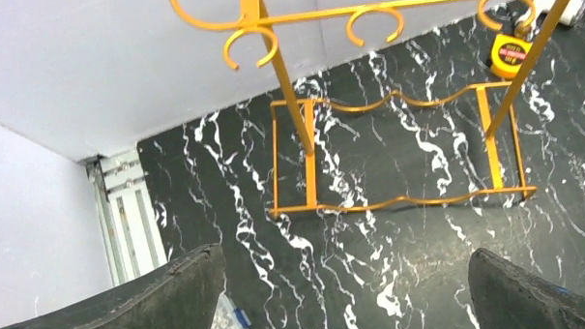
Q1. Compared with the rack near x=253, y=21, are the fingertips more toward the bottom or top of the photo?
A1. bottom

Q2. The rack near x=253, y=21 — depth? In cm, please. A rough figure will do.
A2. 26

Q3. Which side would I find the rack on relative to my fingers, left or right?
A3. left

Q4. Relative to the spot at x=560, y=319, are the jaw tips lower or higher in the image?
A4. higher

